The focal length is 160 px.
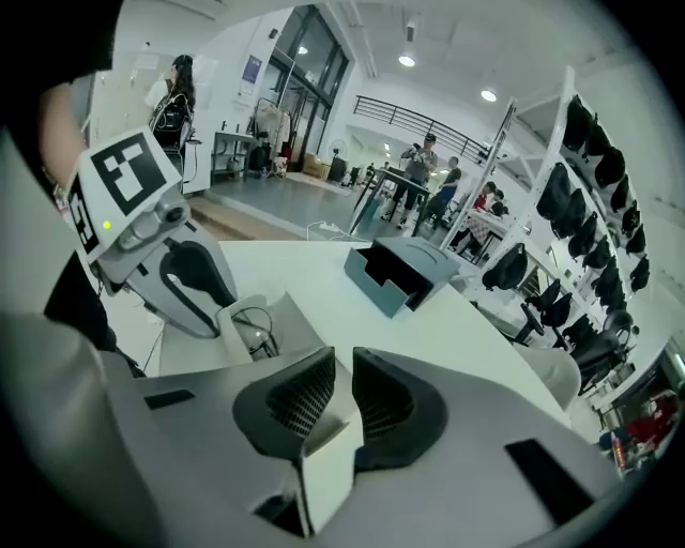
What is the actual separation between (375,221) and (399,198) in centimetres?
67.1

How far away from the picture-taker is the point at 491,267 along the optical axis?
59.3 centimetres

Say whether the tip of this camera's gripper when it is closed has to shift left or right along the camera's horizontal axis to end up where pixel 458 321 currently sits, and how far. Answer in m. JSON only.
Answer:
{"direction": "right", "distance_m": 0.258}

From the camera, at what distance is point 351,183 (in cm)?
468.7

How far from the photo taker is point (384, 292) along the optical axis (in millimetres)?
250

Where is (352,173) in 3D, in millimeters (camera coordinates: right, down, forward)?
(254, -2906, 4586)

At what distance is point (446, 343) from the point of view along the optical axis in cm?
24.4

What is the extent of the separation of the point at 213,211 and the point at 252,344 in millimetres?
2080

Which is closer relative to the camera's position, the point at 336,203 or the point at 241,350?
the point at 241,350

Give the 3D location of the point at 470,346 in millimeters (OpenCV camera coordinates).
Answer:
(246, 152, 253)

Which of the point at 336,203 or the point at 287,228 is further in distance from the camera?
the point at 336,203

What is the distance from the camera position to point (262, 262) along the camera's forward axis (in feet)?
0.87

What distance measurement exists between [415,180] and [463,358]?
8.915 feet

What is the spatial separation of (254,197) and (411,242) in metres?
2.23

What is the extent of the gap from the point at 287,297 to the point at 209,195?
98.82 inches

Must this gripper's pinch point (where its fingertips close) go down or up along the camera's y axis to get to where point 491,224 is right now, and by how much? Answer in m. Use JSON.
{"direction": "up", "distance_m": 0.305}

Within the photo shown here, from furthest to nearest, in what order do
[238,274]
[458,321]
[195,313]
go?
1. [458,321]
2. [238,274]
3. [195,313]

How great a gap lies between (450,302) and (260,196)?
2434mm

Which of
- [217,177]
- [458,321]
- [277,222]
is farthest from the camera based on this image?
[217,177]

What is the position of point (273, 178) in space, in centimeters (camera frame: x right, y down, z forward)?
(-150.8, -191.9, 304.1)

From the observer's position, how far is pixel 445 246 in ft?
3.80

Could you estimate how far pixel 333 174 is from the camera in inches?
179.60

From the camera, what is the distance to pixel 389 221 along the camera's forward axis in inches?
111.00

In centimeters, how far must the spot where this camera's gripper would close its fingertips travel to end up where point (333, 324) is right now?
10.7

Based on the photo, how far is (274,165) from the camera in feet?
9.63

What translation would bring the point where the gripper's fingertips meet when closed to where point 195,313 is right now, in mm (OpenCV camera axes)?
(-132, -11, 11)

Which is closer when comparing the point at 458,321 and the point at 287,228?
the point at 458,321
